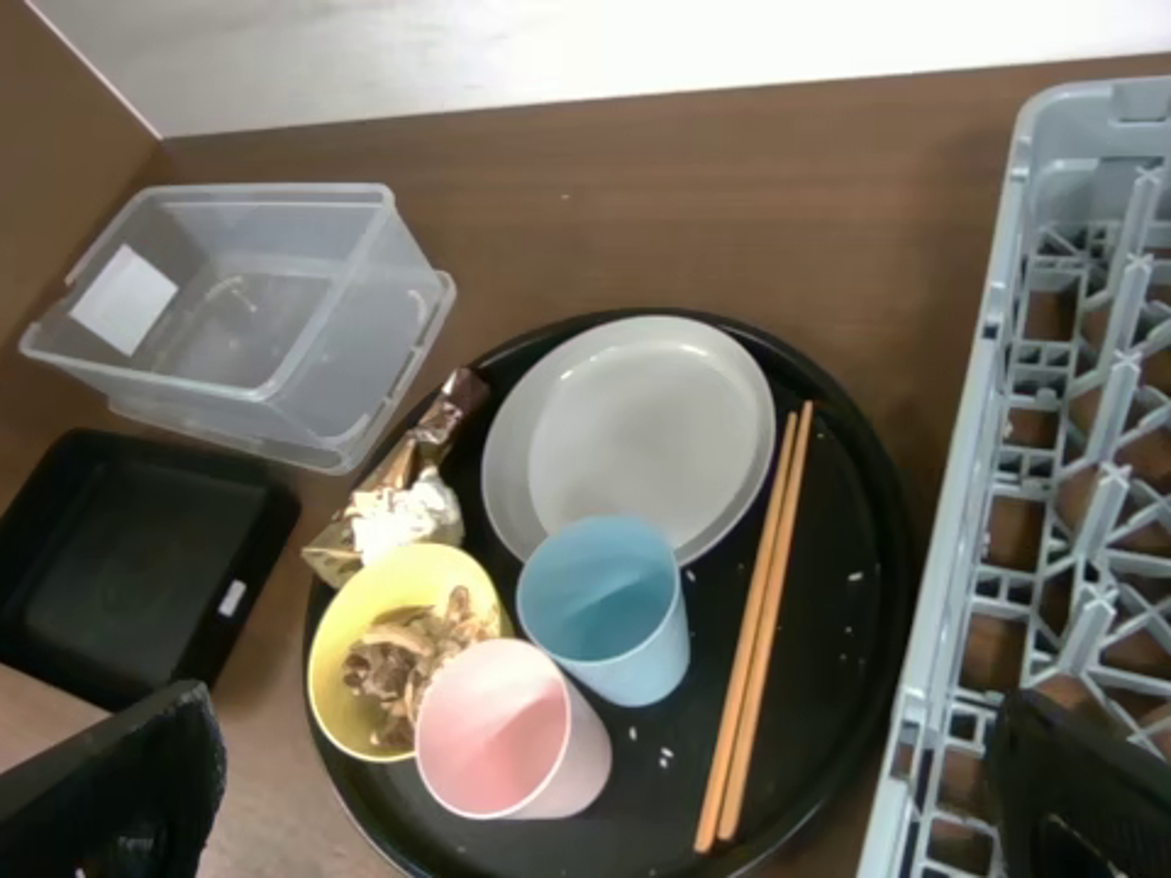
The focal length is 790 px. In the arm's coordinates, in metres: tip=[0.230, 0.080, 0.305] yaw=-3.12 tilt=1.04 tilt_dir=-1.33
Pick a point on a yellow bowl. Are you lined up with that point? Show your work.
Yellow bowl: at (413, 581)
Spot straight below the gripper: below the image
Gap right in the image ≈ -0.217 m
Gap up in the image ≈ 0.160 m
Image right, in the arm's axes = (cos(yaw), sin(yaw)) = (cos(-3.12), sin(-3.12)) = (-1.000, -0.022)
Image up, in the arm's axes = (-sin(yaw), cos(yaw)) = (0.022, -1.000)
Move = gap right * image right + gap up * image up = -0.217 * (-1.000, -0.022) + 0.160 * (0.022, -1.000) = (0.221, -0.155) m
New position = tip + move = (0.230, 0.080) + (0.221, -0.155) = (0.451, -0.075) m
Length of the move = sqrt(0.221^2 + (-0.155)^2) = 0.270 m
Lined up (within 0.02 m)? 0.270 >= 0.02, so no
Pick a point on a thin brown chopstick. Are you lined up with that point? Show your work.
Thin brown chopstick: at (781, 471)
Spot straight below the gripper: below the image
Gap right in the image ≈ 0.000 m
Gap up in the image ≈ 0.206 m
Image right, in the arm's axes = (cos(yaw), sin(yaw)) = (cos(-3.12), sin(-3.12)) = (-1.000, -0.022)
Image up, in the arm's axes = (-sin(yaw), cos(yaw)) = (0.022, -1.000)
Move = gap right * image right + gap up * image up = 0.000 * (-1.000, -0.022) + 0.206 * (0.022, -1.000) = (0.005, -0.206) m
New position = tip + move = (0.230, 0.080) + (0.005, -0.206) = (0.235, -0.126) m
Length of the move = sqrt(0.005^2 + (-0.206)^2) = 0.206 m
Lined up (within 0.02 m)? 0.206 >= 0.02, so no
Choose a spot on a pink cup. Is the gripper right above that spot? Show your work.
Pink cup: at (511, 732)
Spot straight below the gripper: below the image
Gap right in the image ≈ -0.147 m
Gap up in the image ≈ 0.068 m
Image right, in the arm's axes = (cos(yaw), sin(yaw)) = (cos(-3.12), sin(-3.12)) = (-1.000, -0.022)
Image up, in the arm's axes = (-sin(yaw), cos(yaw)) = (0.022, -1.000)
Move = gap right * image right + gap up * image up = -0.147 * (-1.000, -0.022) + 0.068 * (0.022, -1.000) = (0.148, -0.065) m
New position = tip + move = (0.230, 0.080) + (0.148, -0.065) = (0.378, 0.015) m
Length of the move = sqrt(0.148^2 + (-0.065)^2) = 0.162 m
Lined up (within 0.02 m)? 0.162 >= 0.02, so no
